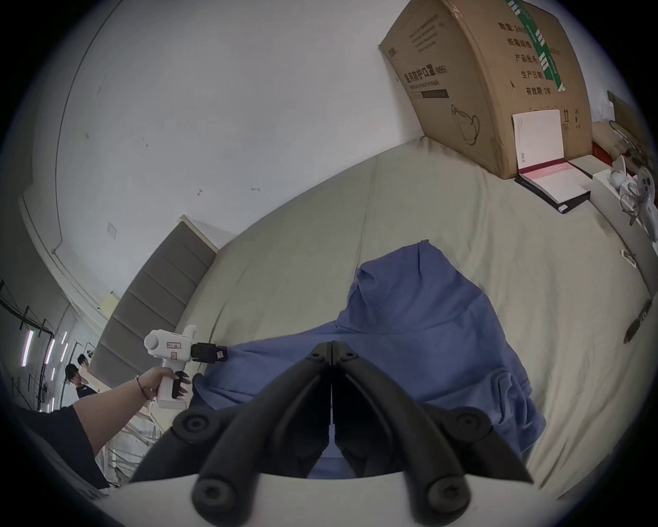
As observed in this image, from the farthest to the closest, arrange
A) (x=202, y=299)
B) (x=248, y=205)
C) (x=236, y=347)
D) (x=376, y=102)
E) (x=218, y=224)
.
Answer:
(x=218, y=224) > (x=248, y=205) > (x=202, y=299) > (x=376, y=102) > (x=236, y=347)

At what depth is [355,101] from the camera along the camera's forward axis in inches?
26.54

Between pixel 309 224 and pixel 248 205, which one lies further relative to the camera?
pixel 248 205

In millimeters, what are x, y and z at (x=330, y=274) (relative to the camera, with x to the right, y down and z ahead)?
(4, 24, 421)

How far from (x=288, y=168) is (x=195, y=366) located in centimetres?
95.8

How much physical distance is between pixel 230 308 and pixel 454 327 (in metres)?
0.607

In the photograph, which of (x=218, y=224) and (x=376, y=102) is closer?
(x=376, y=102)

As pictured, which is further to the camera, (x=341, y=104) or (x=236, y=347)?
(x=341, y=104)

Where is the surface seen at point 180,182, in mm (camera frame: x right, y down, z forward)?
(-953, -523, 941)

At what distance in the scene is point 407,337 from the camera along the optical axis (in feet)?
0.802

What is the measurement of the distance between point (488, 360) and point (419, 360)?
0.088 metres

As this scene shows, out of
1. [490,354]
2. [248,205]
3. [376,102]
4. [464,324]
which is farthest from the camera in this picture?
[248,205]

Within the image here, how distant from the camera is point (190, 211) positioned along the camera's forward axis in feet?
3.592

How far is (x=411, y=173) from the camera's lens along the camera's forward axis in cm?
54.2

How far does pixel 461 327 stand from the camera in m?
0.206

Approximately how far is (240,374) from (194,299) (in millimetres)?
762

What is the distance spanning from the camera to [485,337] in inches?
6.83

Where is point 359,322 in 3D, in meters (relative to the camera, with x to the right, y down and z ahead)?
(0.049, 0.094, 0.299)

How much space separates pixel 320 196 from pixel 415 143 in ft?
1.641

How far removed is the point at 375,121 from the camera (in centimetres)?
73.6

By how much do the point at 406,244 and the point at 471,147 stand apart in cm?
40.6

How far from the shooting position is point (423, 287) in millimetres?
267

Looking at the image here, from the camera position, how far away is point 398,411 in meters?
0.050
